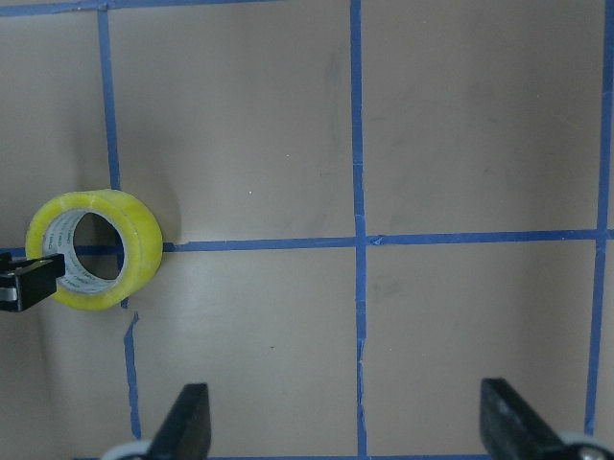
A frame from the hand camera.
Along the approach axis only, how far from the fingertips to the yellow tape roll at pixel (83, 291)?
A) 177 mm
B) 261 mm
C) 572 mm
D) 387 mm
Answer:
B
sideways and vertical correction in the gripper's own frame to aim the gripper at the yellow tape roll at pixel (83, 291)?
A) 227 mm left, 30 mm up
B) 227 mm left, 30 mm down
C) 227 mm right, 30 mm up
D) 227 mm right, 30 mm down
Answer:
B
